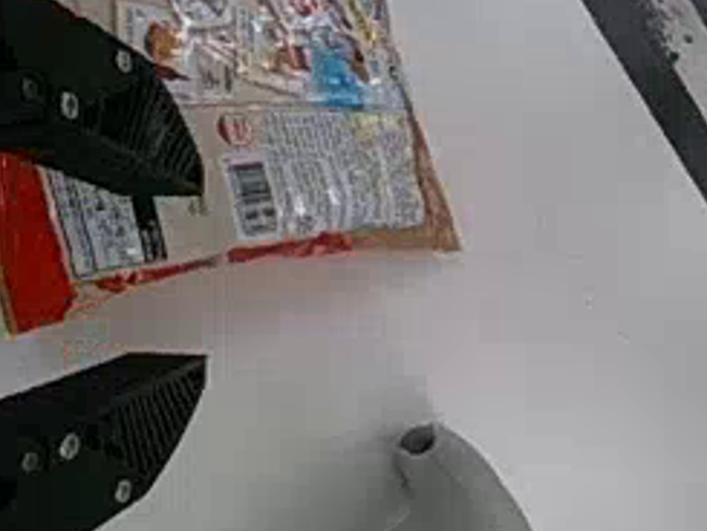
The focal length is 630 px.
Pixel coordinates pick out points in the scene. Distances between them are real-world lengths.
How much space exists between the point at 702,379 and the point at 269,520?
1.134ft

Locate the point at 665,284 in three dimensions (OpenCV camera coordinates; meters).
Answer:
(0.241, 0.015, 0.465)

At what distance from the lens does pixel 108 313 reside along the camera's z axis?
0.922 ft

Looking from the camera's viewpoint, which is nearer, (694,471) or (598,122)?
(694,471)

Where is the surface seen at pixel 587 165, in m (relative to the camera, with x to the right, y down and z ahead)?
(0.180, -0.076, 0.467)

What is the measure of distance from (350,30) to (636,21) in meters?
2.14

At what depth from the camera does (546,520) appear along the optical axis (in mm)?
345

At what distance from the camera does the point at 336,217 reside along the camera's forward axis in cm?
29.8

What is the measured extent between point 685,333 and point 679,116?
1882mm

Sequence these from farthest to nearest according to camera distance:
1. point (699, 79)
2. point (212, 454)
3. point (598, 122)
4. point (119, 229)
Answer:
point (699, 79) > point (598, 122) > point (212, 454) > point (119, 229)

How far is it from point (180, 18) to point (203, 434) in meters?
0.18

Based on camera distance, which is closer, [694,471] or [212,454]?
[212,454]

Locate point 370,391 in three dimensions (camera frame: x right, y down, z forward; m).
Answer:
(0.010, 0.065, 0.323)

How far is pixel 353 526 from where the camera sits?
0.969ft

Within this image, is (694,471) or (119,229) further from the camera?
(694,471)

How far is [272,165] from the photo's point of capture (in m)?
0.29

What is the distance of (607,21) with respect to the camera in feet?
6.59

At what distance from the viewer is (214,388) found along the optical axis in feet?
0.95

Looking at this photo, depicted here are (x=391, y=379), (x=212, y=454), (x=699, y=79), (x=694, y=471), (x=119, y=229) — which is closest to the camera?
(x=119, y=229)

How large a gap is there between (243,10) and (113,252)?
0.14 metres

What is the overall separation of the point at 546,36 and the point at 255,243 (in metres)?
0.35

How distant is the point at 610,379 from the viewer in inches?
15.91

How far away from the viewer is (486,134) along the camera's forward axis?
1.401 ft
